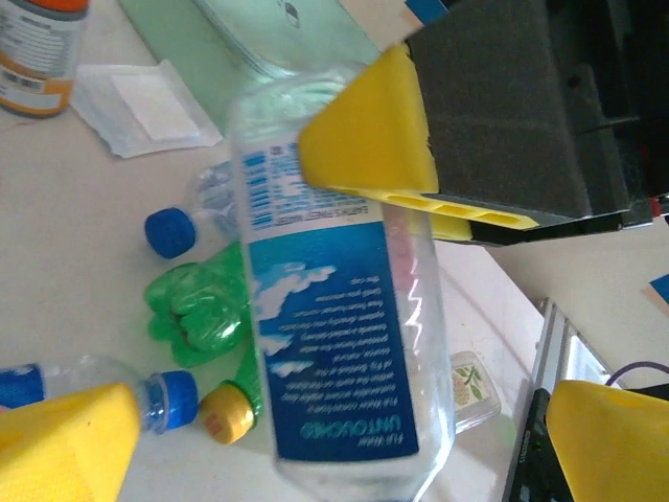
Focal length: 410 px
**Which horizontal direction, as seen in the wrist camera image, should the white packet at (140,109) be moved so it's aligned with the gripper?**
Right

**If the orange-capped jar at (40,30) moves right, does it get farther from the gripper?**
No

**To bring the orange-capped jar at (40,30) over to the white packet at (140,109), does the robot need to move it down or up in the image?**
Down

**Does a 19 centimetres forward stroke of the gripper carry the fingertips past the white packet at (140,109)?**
No

